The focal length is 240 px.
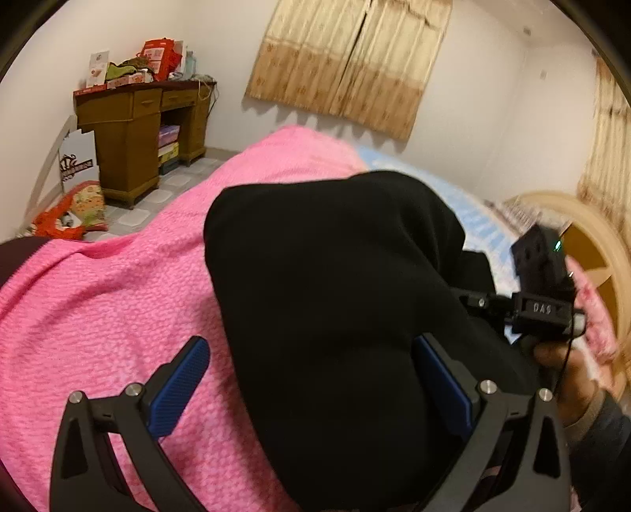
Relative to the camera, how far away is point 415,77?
54.06 inches

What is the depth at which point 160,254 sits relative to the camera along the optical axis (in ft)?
0.738

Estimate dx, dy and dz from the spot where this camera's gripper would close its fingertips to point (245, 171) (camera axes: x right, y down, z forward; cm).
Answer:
(-13.2, -24.0, 33.4)

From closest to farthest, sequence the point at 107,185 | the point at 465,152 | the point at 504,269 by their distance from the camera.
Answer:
the point at 504,269 < the point at 107,185 < the point at 465,152

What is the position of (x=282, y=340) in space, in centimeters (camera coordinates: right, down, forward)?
(-1.1, 3.0, 10.0)

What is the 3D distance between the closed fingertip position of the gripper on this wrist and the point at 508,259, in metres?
0.807

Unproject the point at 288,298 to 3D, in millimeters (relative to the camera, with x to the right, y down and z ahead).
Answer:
(-9, 13, 106)

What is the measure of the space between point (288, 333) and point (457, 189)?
1.525 metres

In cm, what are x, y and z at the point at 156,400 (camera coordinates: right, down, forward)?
(-5.2, 4.5, 6.2)

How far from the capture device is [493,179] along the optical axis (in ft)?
5.507

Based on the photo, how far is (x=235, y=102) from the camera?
1.644 meters

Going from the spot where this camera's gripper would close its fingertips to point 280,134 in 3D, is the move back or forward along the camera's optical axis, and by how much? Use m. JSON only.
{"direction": "forward", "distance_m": 0.766}

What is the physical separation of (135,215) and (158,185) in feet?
1.228

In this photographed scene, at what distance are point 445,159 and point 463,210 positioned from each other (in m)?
1.405

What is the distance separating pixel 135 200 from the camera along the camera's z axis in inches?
47.04

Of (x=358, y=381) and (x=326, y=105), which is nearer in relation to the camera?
(x=358, y=381)

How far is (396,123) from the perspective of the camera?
166.4 cm

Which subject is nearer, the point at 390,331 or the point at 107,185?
the point at 390,331

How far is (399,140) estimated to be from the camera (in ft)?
5.890

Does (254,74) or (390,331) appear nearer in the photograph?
(390,331)

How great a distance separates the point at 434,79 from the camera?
1.372 m

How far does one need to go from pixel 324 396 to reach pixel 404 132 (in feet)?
7.170

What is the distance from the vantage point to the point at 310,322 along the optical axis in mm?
100

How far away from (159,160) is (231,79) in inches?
36.97

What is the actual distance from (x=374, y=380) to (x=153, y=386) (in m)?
0.086

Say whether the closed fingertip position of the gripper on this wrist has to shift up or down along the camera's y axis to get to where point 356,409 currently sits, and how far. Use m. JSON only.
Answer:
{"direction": "down", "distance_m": 0.021}

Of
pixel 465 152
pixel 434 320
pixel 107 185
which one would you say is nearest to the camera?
pixel 434 320
